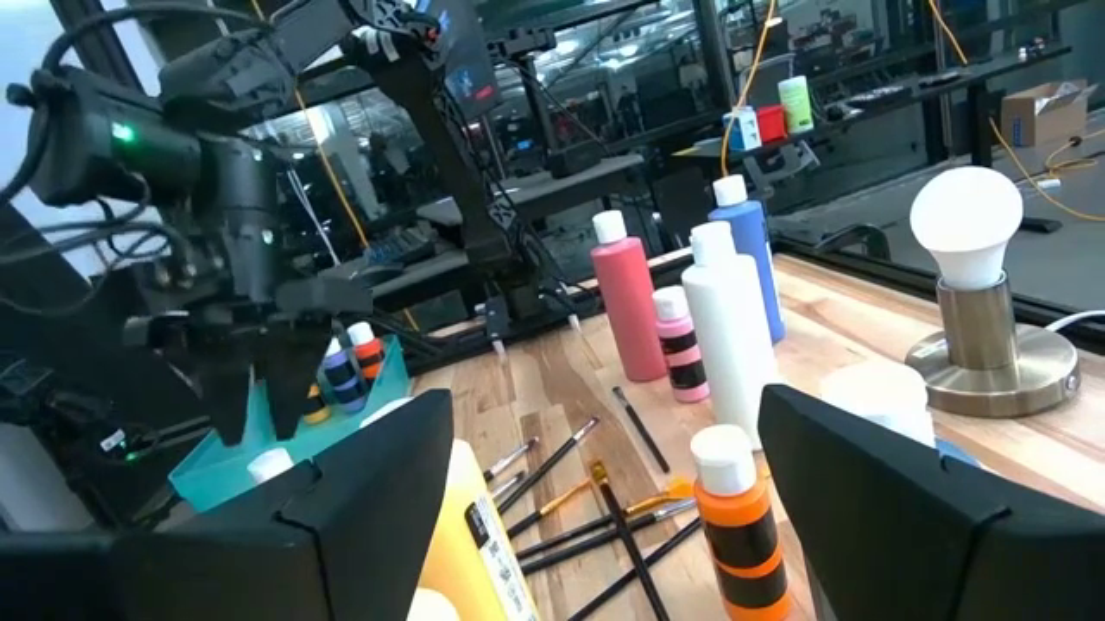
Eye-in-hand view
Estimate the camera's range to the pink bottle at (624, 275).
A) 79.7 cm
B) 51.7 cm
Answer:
B) 51.7 cm
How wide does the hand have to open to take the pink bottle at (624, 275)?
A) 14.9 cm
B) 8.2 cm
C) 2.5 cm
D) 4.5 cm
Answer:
D) 4.5 cm
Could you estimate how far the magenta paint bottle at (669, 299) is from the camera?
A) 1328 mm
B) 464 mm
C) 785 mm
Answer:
B) 464 mm
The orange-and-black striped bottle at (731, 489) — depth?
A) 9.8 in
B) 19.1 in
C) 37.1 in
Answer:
A) 9.8 in
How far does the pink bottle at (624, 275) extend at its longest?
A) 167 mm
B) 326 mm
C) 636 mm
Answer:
A) 167 mm
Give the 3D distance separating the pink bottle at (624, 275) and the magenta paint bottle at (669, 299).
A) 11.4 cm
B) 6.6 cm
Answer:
B) 6.6 cm
